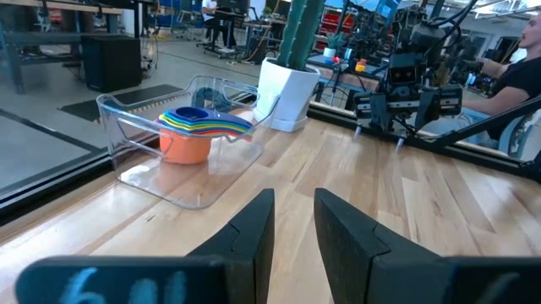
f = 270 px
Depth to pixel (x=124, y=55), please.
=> Approximately 3195 mm
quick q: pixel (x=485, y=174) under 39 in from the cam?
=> Yes
